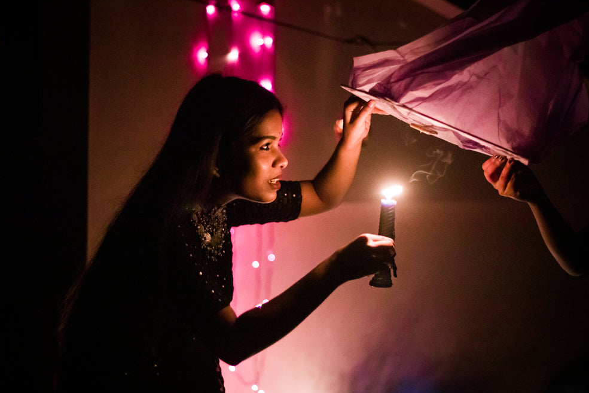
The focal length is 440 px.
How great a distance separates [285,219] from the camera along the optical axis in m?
2.04

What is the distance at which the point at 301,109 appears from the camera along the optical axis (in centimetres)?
268

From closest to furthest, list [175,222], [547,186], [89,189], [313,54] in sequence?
[175,222], [89,189], [313,54], [547,186]

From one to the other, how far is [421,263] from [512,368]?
115 centimetres

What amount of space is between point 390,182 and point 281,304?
168 cm

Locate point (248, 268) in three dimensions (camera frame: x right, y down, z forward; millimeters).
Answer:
(-276, 430, 2624)

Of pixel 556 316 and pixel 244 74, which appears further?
pixel 556 316

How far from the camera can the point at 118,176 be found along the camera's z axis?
2.34 meters

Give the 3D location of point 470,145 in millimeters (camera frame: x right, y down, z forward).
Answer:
(721, -210, 1794)

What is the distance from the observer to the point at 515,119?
63.5 inches

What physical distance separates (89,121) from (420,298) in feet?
7.89

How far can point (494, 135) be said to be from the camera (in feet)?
5.34

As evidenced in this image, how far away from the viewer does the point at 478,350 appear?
10.7ft

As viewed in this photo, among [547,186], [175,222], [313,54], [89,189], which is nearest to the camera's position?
[175,222]

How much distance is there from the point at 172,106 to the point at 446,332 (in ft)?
8.02

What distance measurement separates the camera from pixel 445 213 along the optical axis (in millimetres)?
3118

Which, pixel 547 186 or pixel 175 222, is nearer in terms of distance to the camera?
pixel 175 222

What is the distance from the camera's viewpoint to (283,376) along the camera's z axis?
9.20 feet

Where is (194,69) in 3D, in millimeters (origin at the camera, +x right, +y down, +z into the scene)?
(-557, -706, 2430)

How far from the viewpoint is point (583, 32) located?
151 cm

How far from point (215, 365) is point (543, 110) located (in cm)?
155

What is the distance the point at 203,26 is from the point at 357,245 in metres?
1.60

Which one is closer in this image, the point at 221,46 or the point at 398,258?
the point at 221,46
